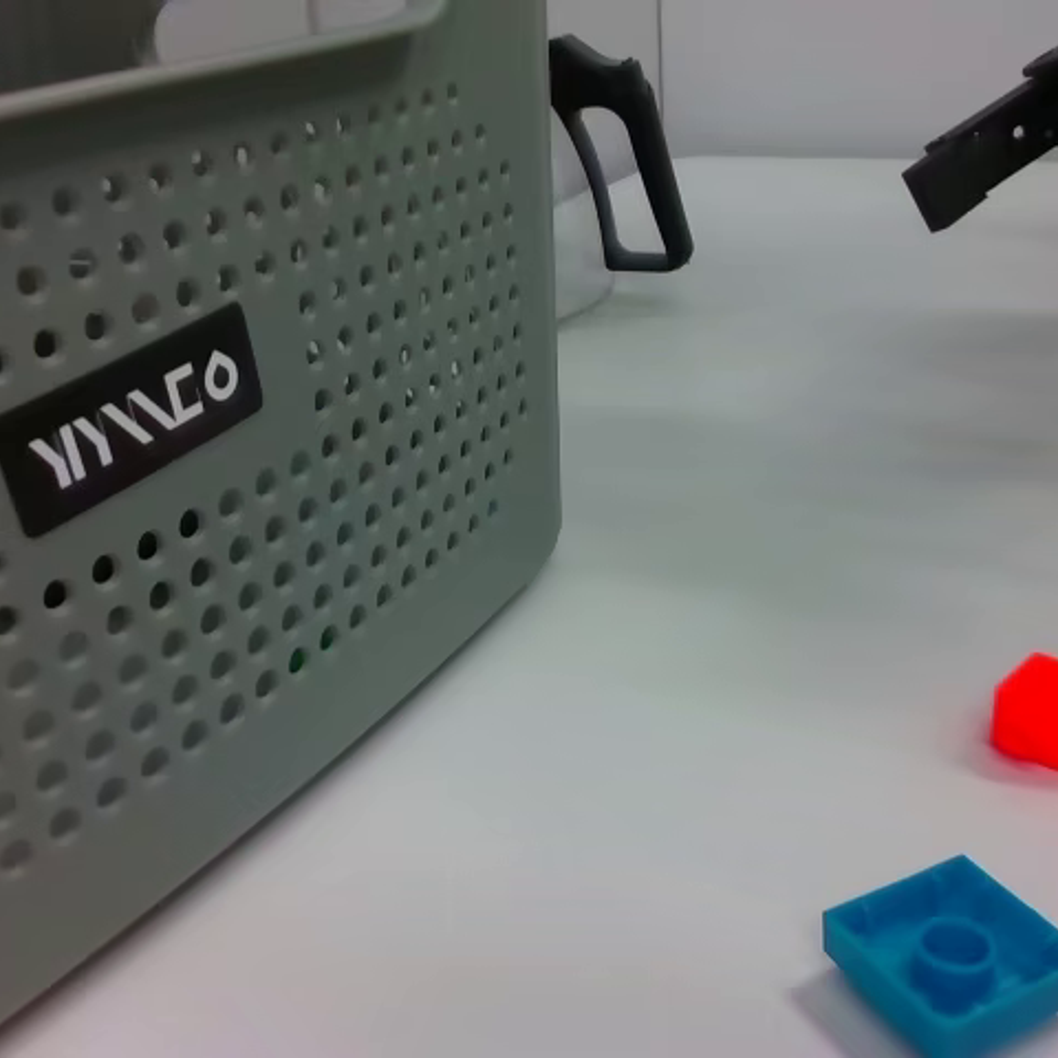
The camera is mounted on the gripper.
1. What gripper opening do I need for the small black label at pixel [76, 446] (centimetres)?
I'd say 2.1 centimetres.
